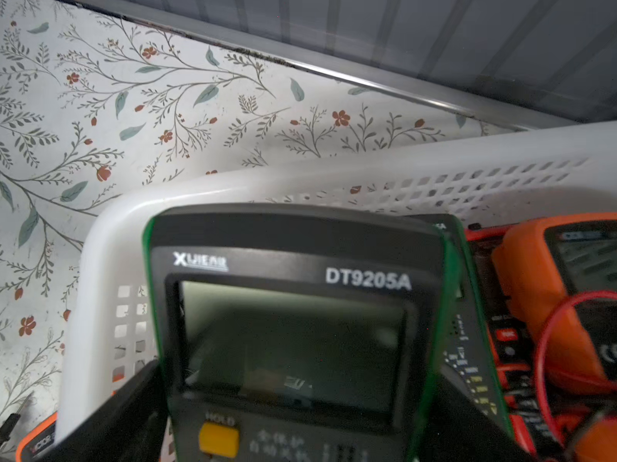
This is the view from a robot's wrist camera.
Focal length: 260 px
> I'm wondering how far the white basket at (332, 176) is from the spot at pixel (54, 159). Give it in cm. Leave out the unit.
31
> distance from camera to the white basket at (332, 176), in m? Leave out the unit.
0.16
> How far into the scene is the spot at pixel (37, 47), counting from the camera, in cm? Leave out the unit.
30
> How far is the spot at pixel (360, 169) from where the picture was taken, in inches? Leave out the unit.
6
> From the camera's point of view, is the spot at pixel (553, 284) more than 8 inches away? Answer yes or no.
No.
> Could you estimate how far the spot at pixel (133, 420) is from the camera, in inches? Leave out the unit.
3
